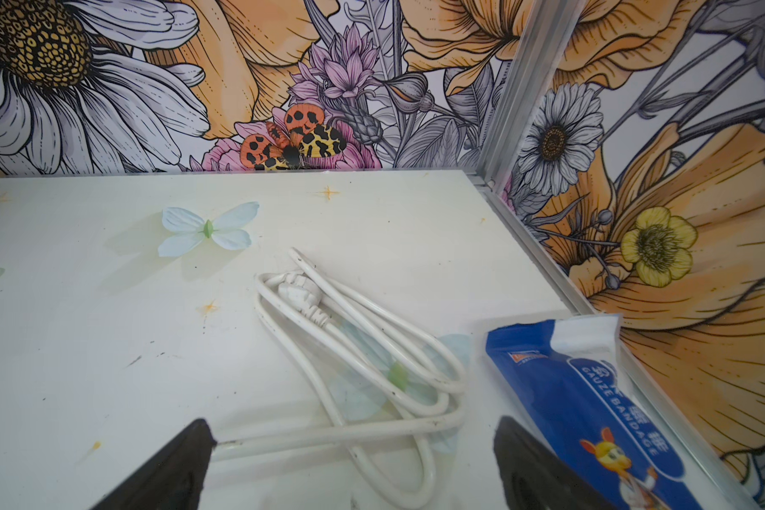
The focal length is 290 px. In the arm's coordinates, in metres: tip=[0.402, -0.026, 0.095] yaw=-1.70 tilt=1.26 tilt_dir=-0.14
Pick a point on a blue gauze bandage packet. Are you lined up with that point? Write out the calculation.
Blue gauze bandage packet: pixel (591, 398)
Spot straight below the gripper: (348, 490)
Error right in the image: about 0.140 m
Error up in the image: about 0.036 m
Image right, in the arm's axes = (cos(yaw), sin(yaw)) = (cos(-1.70), sin(-1.70)) = (-0.129, -0.992)
Image up, in the arm's axes = (-sin(yaw), cos(yaw)) = (0.992, -0.129)
Move = error right * image right + error up * image up = 0.140 * (-0.129, -0.992) + 0.036 * (0.992, -0.129) = (0.018, -0.144) m
New position = tip + move = (0.402, -0.026) + (0.018, -0.144) = (0.420, -0.170) m
Length of the move = sqrt(0.018^2 + (-0.144)^2) = 0.145 m
Lined up (within 0.02 m)? 0.145 >= 0.02, so no
